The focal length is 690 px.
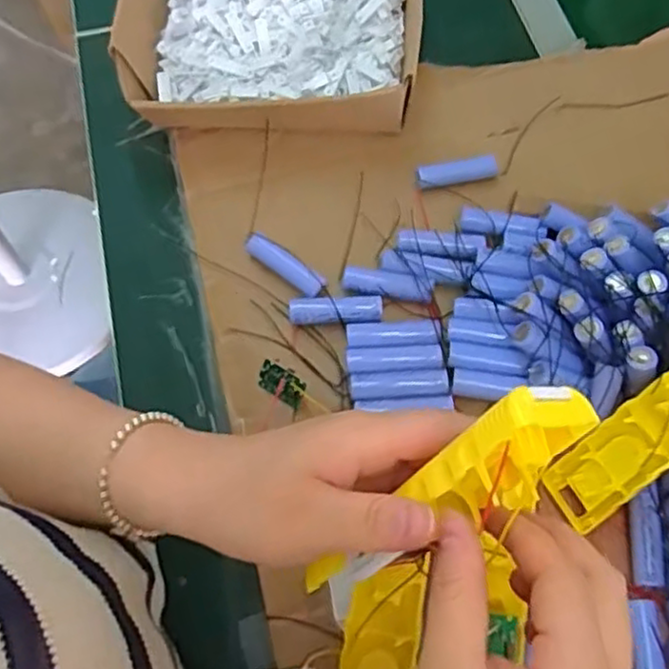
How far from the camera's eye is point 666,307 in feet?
1.384

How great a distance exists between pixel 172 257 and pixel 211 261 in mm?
32

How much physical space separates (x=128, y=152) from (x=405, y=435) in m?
0.395

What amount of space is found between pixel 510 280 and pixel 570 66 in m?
0.233

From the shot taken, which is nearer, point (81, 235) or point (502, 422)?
point (502, 422)

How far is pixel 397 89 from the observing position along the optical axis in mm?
498

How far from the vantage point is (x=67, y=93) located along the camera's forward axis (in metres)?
1.456

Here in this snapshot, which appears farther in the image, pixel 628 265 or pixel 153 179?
pixel 153 179

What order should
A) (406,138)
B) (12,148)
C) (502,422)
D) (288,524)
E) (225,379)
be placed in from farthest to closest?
(12,148) > (406,138) > (225,379) > (288,524) > (502,422)

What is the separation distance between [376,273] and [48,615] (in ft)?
0.989

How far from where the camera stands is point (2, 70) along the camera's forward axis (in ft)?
4.909

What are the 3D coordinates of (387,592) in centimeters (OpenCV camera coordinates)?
(3.2, 14.6, 41.2)

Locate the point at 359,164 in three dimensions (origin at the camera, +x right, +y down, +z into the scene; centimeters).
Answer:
(2.0, -14.0, 55.0)

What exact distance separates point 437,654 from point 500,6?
582mm

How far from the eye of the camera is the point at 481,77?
57.4cm

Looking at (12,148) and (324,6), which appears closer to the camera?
(324,6)

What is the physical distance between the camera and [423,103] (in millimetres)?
560

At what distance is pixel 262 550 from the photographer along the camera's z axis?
298 millimetres

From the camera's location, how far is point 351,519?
0.913ft

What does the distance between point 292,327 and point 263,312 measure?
2.4 cm

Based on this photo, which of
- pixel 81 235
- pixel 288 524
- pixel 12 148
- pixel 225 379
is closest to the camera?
pixel 288 524

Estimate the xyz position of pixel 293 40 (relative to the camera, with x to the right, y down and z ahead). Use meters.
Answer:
(-0.034, -0.245, 0.553)

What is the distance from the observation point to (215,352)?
50.3 centimetres
